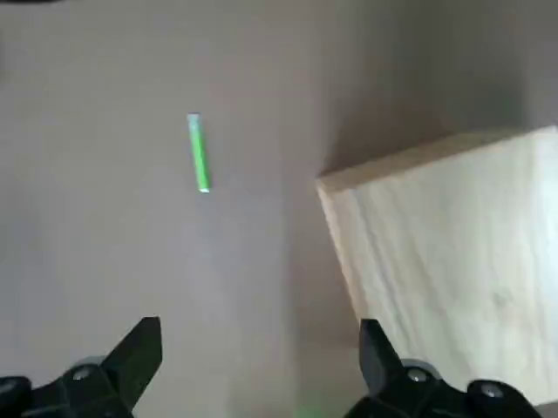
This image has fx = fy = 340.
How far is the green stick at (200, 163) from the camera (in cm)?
56.7
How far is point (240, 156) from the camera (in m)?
0.58
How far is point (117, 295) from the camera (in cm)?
63.1
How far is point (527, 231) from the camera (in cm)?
40.1
